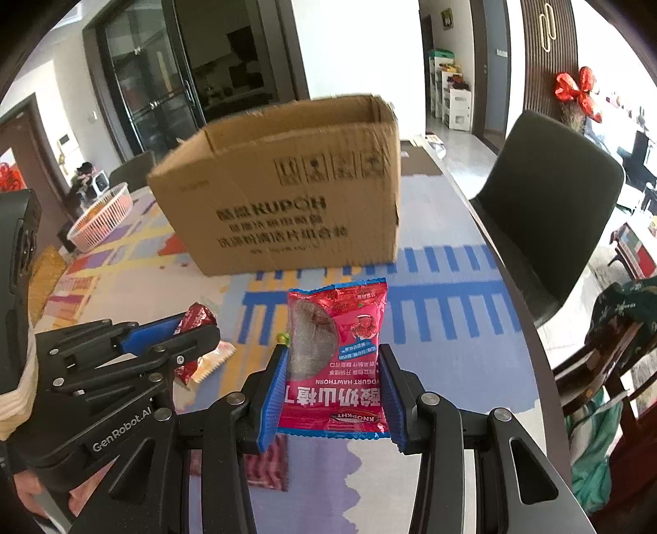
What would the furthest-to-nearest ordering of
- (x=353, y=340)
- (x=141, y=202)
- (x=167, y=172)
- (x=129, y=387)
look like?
(x=141, y=202) → (x=167, y=172) → (x=353, y=340) → (x=129, y=387)

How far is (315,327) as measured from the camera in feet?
0.399

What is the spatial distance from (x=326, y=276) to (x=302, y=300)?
0.134 m

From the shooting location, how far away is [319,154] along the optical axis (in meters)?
0.166

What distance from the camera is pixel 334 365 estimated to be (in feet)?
0.358

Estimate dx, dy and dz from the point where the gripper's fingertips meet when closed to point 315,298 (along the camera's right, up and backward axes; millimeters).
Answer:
(-10, 28, -2)

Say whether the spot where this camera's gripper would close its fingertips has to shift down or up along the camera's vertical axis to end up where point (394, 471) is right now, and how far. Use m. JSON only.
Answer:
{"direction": "down", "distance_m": 0.097}

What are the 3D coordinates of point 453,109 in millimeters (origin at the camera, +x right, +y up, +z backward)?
(1582, 2254, -2439)

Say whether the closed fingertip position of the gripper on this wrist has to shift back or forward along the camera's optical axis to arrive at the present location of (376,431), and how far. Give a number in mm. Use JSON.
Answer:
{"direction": "back", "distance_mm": 35}

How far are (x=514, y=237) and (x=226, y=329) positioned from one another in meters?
0.709

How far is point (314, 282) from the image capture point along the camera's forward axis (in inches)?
10.35

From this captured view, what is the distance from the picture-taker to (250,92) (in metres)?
2.518

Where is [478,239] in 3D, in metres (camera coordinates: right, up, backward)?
(0.179, 0.053, -0.269)

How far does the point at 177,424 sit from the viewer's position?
6.3 centimetres

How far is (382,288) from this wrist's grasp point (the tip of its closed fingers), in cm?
4.2

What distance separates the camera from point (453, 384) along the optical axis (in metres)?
0.173

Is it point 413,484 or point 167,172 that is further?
point 167,172

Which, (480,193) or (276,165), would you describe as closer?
(276,165)

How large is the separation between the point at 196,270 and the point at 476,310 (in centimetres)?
33.5

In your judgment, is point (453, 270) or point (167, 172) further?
point (453, 270)

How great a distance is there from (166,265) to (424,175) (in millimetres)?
445

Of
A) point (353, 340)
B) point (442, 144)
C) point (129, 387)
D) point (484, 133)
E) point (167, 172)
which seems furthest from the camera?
point (484, 133)

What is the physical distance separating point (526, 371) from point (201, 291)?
0.354m

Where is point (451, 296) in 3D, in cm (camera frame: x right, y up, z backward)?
(11.6, -1.3, -22.6)

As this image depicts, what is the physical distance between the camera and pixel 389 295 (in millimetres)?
238

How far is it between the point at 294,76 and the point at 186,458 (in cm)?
143.5

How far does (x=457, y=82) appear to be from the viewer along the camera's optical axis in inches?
86.99
